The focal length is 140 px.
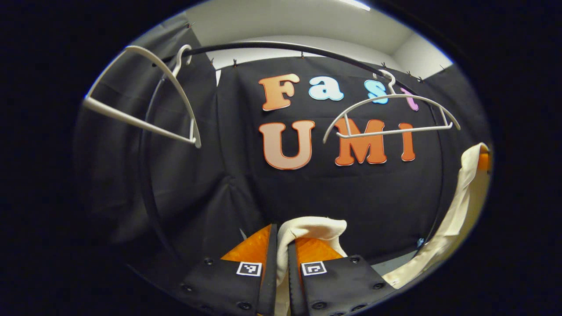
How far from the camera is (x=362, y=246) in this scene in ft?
2.321

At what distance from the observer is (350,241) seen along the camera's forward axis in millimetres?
732

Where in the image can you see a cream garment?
(308, 231)

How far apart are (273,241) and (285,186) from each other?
70.9 centimetres

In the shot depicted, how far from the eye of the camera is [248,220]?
2.634 ft

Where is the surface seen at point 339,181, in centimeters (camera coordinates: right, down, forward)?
(32.6, 13.3, 73.3)

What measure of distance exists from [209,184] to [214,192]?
0.063 metres

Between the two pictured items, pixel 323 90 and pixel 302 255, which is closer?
pixel 302 255

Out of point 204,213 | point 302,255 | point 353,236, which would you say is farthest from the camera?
point 353,236

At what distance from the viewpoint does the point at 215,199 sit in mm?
675

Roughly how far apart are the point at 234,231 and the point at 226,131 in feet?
2.318

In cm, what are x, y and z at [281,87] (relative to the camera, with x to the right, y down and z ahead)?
(0.4, -52.2, 78.7)

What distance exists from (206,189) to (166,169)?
0.259 m

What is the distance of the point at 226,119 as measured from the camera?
828mm

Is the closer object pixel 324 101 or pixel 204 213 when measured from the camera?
pixel 204 213

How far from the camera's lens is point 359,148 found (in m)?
0.685

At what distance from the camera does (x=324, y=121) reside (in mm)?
733

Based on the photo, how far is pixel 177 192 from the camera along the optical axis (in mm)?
436
